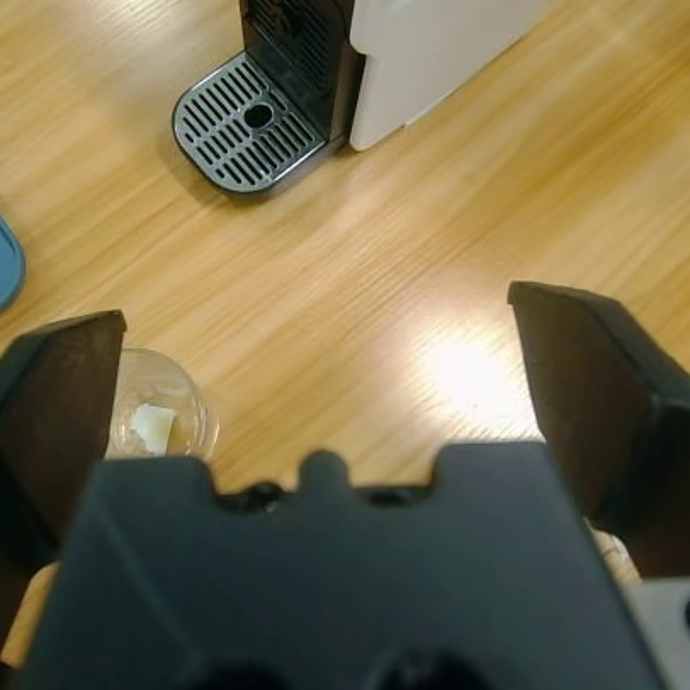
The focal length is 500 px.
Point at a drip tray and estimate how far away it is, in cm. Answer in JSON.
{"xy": [243, 133], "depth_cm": 31.9}
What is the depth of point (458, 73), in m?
0.344
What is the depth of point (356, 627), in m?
0.043
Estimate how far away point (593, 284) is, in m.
0.344
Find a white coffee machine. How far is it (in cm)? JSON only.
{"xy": [373, 9], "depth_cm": 21.7}
